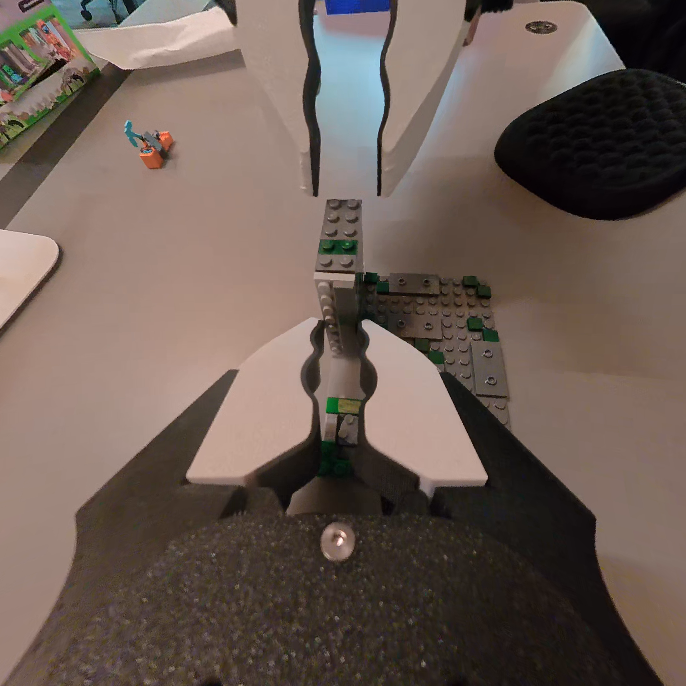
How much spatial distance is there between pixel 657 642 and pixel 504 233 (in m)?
0.222

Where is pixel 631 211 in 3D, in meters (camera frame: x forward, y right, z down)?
(0.206, 0.206, -0.094)

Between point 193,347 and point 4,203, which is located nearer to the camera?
point 193,347

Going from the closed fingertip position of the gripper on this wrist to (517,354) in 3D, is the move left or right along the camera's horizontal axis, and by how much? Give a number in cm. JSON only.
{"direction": "right", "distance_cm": 10.5}

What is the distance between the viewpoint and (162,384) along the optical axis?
17.6 centimetres

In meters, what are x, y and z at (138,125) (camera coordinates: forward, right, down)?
(0.311, -0.222, -0.236)

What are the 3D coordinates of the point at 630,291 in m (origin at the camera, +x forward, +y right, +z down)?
(0.184, 0.184, -0.033)

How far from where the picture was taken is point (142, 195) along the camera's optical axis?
25.8cm

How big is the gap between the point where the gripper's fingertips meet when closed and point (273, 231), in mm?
127

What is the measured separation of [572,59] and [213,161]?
0.397 meters

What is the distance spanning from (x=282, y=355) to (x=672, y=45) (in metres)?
1.045

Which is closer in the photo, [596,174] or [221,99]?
[596,174]

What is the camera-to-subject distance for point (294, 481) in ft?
0.234

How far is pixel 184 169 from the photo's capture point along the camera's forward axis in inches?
10.68

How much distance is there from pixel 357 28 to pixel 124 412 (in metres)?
0.529

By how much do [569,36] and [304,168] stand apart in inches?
17.78

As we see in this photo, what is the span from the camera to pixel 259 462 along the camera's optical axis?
0.215 feet

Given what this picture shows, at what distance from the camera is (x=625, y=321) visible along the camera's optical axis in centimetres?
17.5

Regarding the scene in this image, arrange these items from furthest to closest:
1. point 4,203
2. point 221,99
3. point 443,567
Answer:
point 221,99, point 4,203, point 443,567

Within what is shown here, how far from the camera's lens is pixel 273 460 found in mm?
66

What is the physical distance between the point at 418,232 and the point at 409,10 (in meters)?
0.136

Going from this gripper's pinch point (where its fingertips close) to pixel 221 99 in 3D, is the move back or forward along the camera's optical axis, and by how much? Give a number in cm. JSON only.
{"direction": "forward", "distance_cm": 18.1}

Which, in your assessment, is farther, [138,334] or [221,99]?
[221,99]

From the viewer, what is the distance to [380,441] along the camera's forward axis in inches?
2.80

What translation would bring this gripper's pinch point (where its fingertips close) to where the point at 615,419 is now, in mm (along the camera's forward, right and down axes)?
(7, 144, 49)

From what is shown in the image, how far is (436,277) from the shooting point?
0.191 metres

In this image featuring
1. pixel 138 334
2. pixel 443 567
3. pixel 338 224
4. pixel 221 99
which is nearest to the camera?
pixel 443 567
